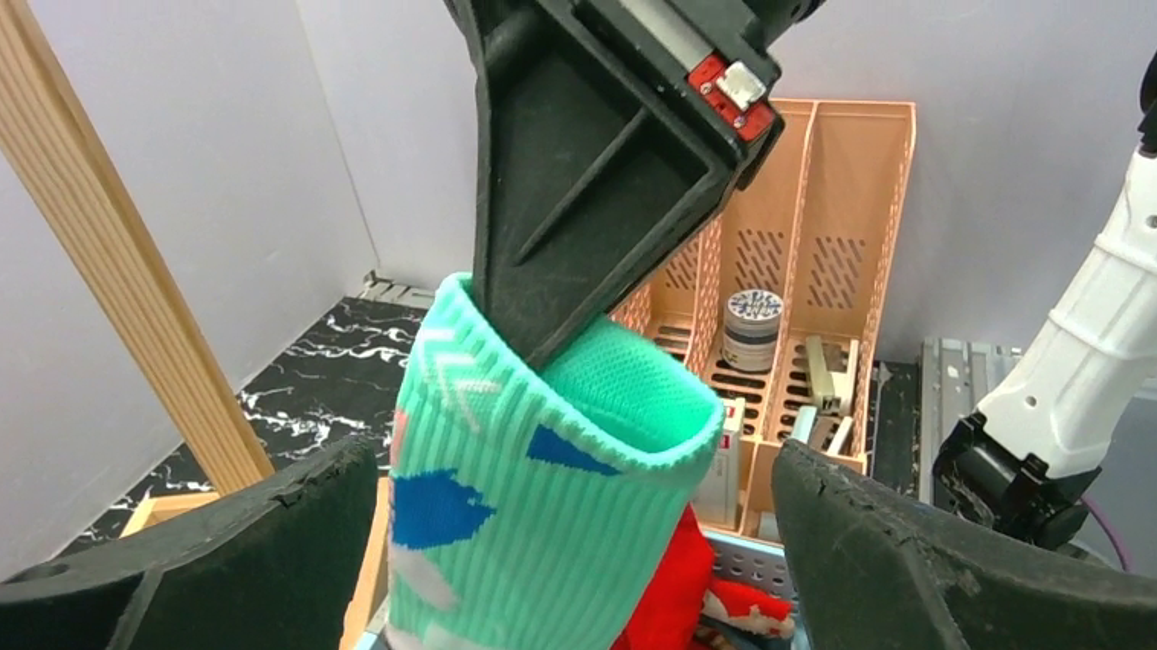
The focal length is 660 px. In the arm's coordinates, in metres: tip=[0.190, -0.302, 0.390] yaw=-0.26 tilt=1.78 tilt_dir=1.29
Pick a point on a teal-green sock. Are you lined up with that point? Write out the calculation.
Teal-green sock: at (553, 461)
Spot straight below the gripper: (572, 451)
Offset right in the image ≈ -0.005 m
Offset up in the image ≈ -0.002 m
Image right, in the arm's axes = (cos(yaw), sin(yaw)) = (cos(-0.26), sin(-0.26)) = (0.966, -0.257)
Image up, in the arm's axes = (-sin(yaw), cos(yaw)) = (0.257, 0.966)
Move = offset right · image right + offset up · image up = -0.005 · (0.966, -0.257) + (-0.002) · (0.257, 0.966) = (-0.005, -0.001) m
New position = tip + move = (0.190, -0.302) + (-0.005, -0.001) = (0.185, -0.303) m
Length of the move = √((-0.005)² + (-0.001)²) = 0.005 m
Lined up (within 0.02 m)? 0.005 < 0.02, so yes
